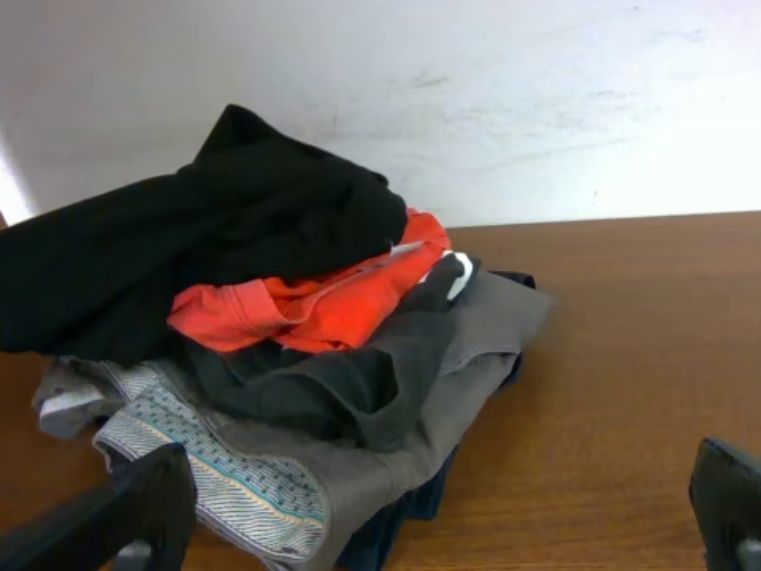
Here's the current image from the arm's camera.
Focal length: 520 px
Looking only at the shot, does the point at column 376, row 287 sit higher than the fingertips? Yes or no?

Yes.

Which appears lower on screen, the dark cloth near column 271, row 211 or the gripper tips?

The gripper tips.

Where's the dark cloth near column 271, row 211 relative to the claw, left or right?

Left.

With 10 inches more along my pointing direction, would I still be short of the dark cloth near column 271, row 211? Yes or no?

No.

